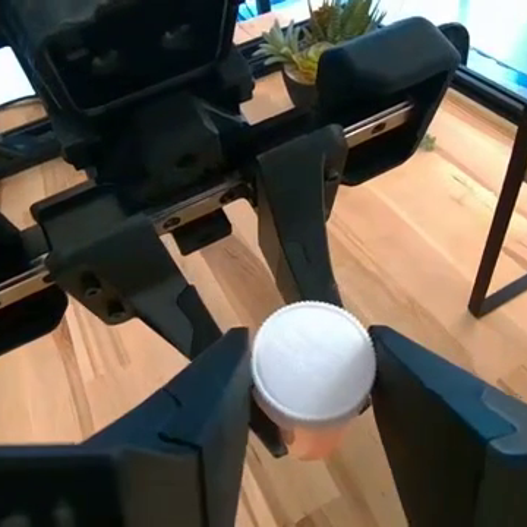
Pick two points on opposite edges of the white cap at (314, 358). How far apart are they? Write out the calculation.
Actual size ≈ 2.6 cm
Opposite edges: (314, 302), (314, 425)
Apparent size = 425 - 302 = 123 px
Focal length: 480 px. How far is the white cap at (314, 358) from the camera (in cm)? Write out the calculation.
Depth = focal length · actual size / apparent size = 480 · 2.6 / 123 = 10.1 cm
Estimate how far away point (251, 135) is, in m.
0.161
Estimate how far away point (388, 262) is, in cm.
41.5
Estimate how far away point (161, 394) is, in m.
0.073
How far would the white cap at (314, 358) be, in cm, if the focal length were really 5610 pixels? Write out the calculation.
Depth = focal length · actual size / apparent size = 5610 · 2.6 / 123 = 118.6 cm
